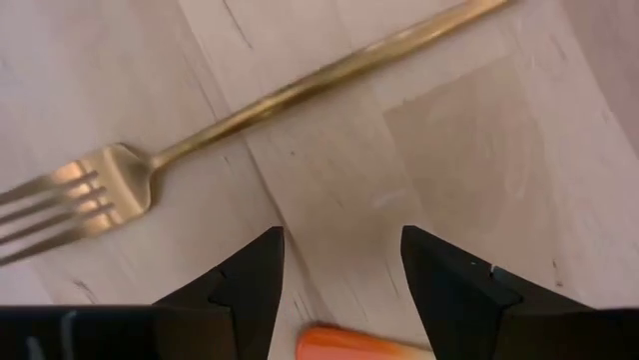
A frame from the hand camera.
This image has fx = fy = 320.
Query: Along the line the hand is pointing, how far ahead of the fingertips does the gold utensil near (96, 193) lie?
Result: 0.3 in
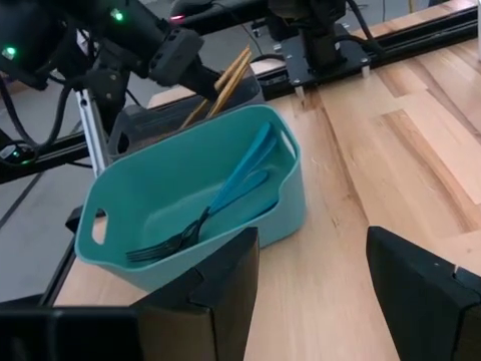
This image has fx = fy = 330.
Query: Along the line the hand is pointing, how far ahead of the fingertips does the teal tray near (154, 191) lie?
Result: 9.9 in
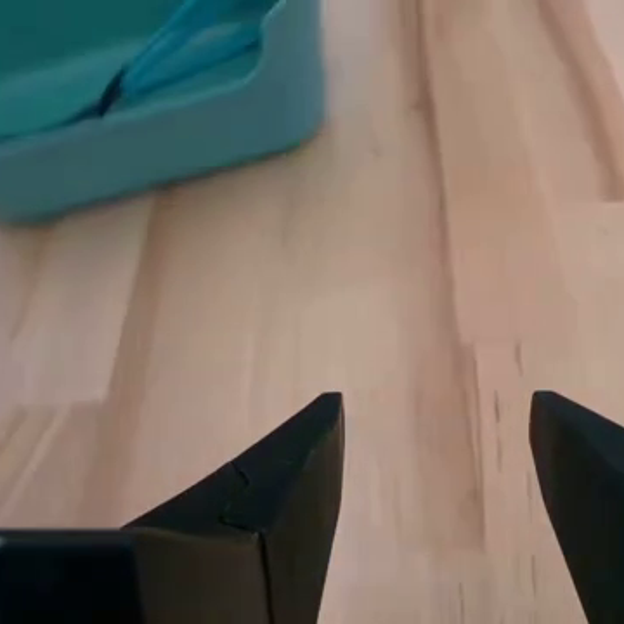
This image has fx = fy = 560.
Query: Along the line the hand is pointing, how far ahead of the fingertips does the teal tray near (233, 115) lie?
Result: 6.2 in
